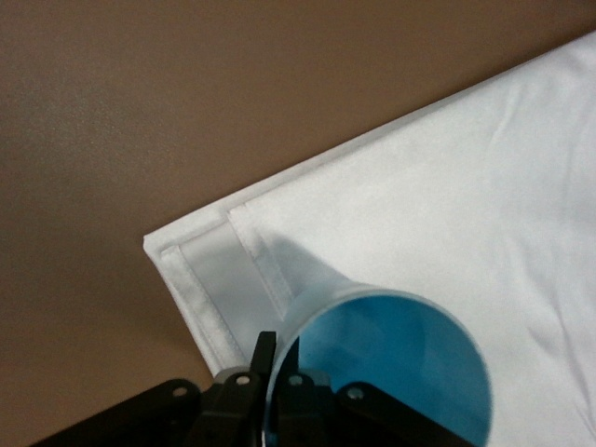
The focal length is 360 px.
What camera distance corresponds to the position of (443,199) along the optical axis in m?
0.22

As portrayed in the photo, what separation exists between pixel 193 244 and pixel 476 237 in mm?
171

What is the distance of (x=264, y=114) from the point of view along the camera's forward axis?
0.675 feet

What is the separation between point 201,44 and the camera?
20.0 cm

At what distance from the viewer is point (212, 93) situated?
0.659ft

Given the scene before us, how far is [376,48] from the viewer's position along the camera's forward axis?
8.53 inches

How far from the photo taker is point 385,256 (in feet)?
0.71

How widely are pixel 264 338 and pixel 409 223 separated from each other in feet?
0.37

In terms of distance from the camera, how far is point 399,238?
216mm

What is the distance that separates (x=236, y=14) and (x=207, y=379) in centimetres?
20.7

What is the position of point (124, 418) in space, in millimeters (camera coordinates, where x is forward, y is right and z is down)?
(97, -48, 52)

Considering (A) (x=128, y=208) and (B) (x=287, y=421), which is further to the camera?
(A) (x=128, y=208)

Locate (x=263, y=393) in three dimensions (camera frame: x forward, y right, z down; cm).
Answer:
(12.1, -1.3, 5.6)

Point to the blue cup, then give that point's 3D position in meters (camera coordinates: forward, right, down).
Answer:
(390, 368), at (0.186, 0.046, 0.073)

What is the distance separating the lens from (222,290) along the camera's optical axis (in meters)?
0.20

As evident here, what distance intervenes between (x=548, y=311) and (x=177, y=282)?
23.4 centimetres

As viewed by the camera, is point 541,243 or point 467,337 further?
point 541,243

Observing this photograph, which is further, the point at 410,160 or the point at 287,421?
the point at 410,160
